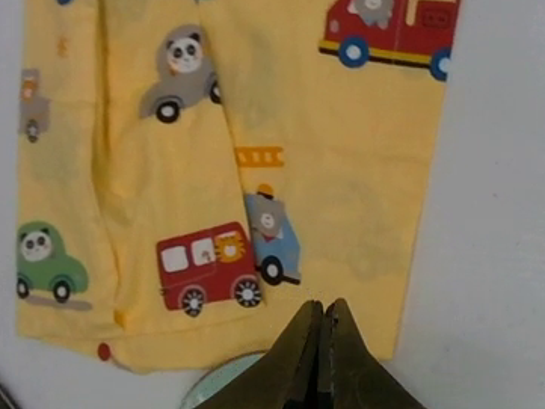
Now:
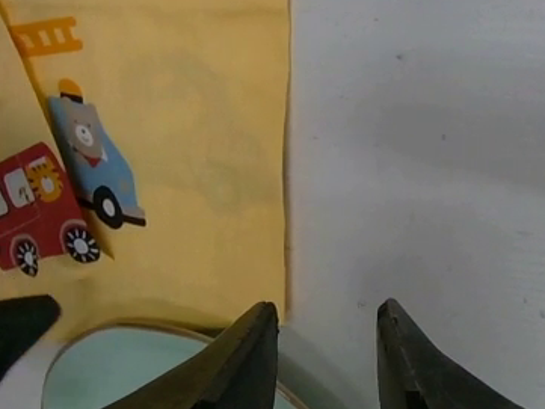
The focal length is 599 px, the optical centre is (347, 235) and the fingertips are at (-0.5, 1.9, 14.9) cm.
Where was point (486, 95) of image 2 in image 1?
out of view
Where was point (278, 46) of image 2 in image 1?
[419, 181]
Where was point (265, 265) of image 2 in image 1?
[384, 317]
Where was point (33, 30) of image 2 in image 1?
[249, 151]
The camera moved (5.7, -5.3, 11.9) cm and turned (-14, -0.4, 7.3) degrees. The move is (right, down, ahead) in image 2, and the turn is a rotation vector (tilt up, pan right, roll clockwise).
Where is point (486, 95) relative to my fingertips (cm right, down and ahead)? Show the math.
In image 1: out of view, so can't triangulate
Depth: about 17.6 cm
Right of the camera = (x - centre x) * depth / focal length = (486 - 347) * 17.6 / 599 = 4.1 cm
Down from the camera = (y - centre y) * depth / focal length = (95 - 235) * 17.6 / 599 = -4.1 cm
Offset = (right, down, depth) - fingertips = (4.1, -4.1, 17.6) - (-0.5, 1.9, 14.9) = (4.6, -6.0, 2.7) cm
Would closing now pinch that exact spot? no
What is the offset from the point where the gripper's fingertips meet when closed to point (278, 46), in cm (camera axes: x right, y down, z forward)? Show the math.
In image 1: (419, 181)
Lens distortion: small
Corrected for the turn = (419, 181) rotated by (14, 0.4, -7.3) degrees = (410, 17)
Parallax in x = 410 - 278 = 132 px
Pixels from centre = 410 - 347 = 63 px
Depth = (focal length * move right - pixels from centre * move ahead) / parallax = (599 * 5.7 - 63 * 11.9) / 132 = (3414.3 - 749.7) / 132 = 2664.6 / 132 = 20.2 cm
Right of the camera = (x - centre x) * depth / focal length = (278 - 347) * 20.2 / 599 = -2.3 cm
Down from the camera = (y - centre y) * depth / focal length = (46 - 235) * 20.2 / 599 = -6.4 cm
Offset = (right, down, depth) - fingertips = (-2.3, -6.4, 20.2) - (-0.5, 1.9, 14.9) = (-1.8, -8.3, 5.3) cm
Would closing now pinch that exact spot? no
